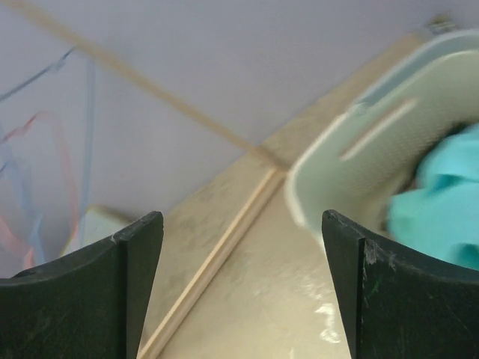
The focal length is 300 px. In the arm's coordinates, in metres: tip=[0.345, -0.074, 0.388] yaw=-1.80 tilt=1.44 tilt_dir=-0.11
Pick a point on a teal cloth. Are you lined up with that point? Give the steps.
Teal cloth: pixel (432, 218)
Spot straight below the gripper: (435, 293)
Error right in the picture ≈ 0.042 m
Error up in the picture ≈ 0.062 m
Picture right, in the arm's axes = (cos(yaw), sin(yaw)) = (cos(-1.80), sin(-1.80)) = (-0.227, -0.974)
Picture up, in the arm's axes = (-sin(yaw), cos(yaw)) = (0.974, -0.227)
Move = error right × picture right + error up × picture up = 0.042 × (-0.227, -0.974) + 0.062 × (0.974, -0.227) = (0.051, -0.055) m
New position = tip + move = (0.345, -0.074) + (0.051, -0.055) = (0.396, -0.129) m
Length of the move = √(0.051² + (-0.055)²) = 0.075 m
Lined up (within 0.02 m)? 0.075 ≥ 0.02, so no
